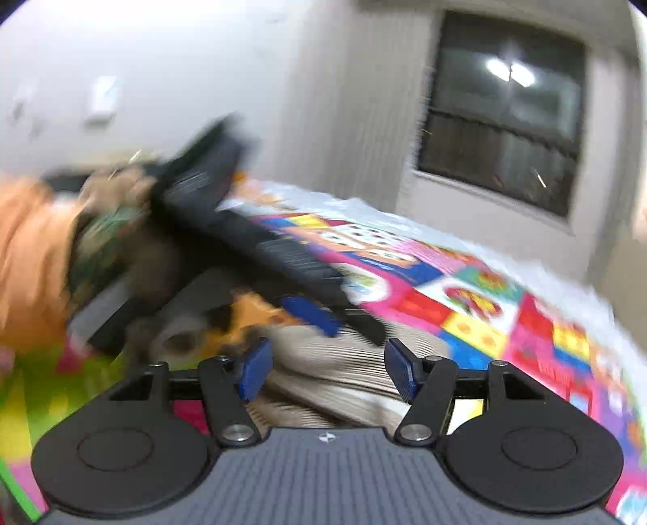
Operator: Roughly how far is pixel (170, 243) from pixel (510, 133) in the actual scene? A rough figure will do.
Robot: Approximately 2.39 meters.
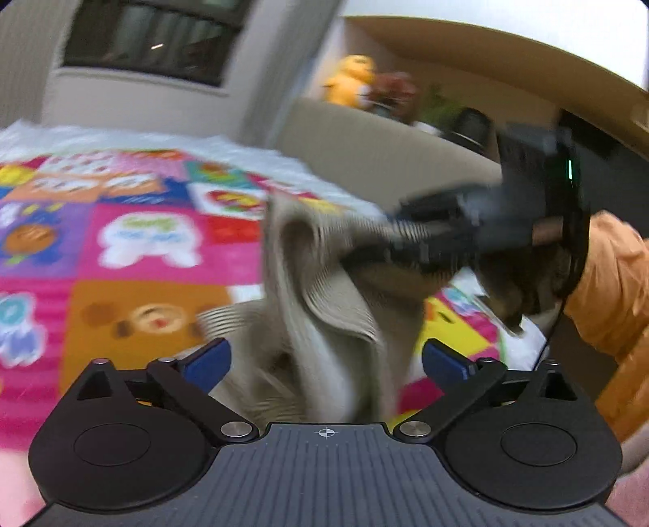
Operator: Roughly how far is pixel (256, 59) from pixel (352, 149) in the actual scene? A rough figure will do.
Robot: Approximately 1.41 meters.
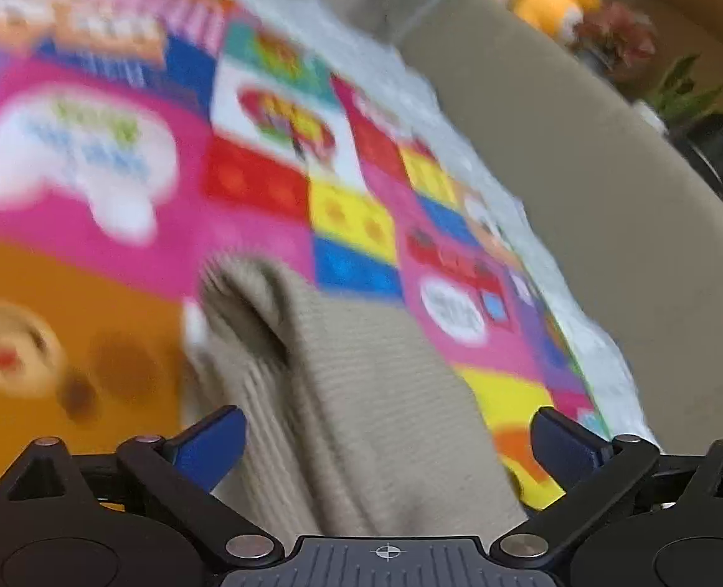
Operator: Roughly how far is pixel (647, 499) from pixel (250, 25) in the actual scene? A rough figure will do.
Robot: Approximately 0.78 meters.
